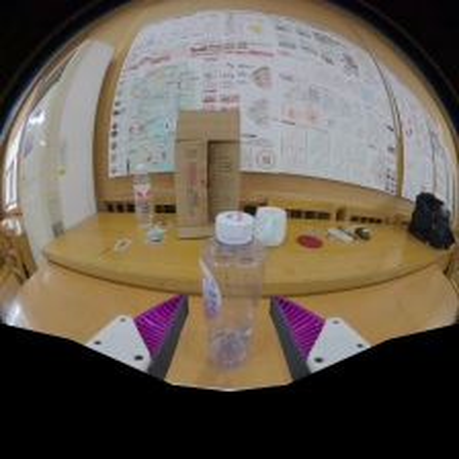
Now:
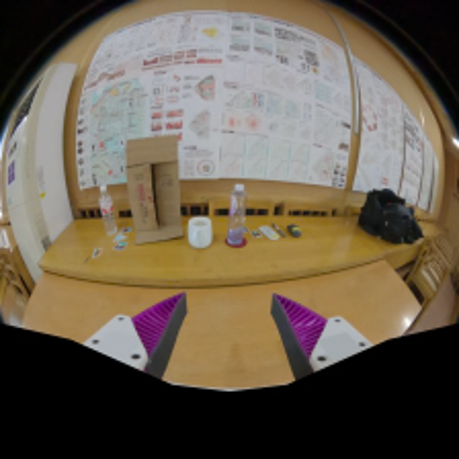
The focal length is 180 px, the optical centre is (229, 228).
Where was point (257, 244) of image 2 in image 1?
[333, 245]
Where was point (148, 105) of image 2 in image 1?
[199, 89]
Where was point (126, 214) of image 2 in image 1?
[163, 209]
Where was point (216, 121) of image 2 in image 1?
[275, 111]
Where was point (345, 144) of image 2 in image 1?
[392, 147]
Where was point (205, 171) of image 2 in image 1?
[265, 163]
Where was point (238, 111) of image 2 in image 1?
[297, 103]
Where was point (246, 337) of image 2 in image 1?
hidden
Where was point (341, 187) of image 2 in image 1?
[392, 193]
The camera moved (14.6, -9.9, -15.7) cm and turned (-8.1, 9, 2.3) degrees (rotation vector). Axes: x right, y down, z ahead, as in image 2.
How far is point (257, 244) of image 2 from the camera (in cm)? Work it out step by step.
In image 1: (333, 245)
Lens distortion: too large to triangulate
Estimated depth ≈ 72.1 cm
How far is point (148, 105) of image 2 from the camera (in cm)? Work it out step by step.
In image 1: (199, 89)
Lens distortion: too large to triangulate
Estimated depth ≈ 64.4 cm
